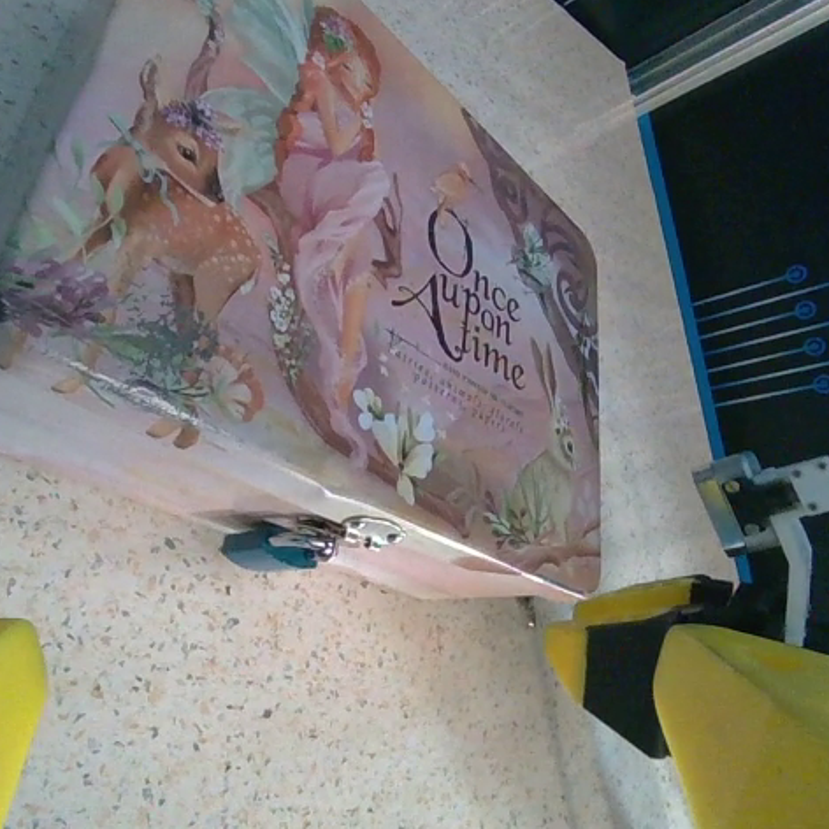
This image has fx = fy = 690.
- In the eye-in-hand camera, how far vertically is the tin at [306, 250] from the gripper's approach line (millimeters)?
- Roughly 23mm up.
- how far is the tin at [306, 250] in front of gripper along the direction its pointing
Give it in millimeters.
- Around 128mm forward.
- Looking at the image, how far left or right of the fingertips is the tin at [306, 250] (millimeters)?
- Estimate: 13mm left.
